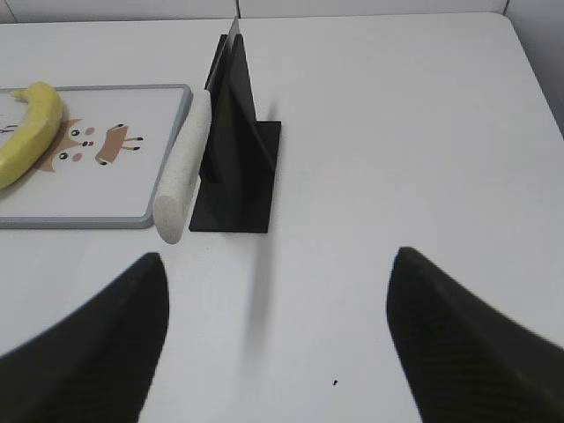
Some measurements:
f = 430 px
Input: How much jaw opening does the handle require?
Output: Approx. 22 mm.
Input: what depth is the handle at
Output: Approx. 274 mm.
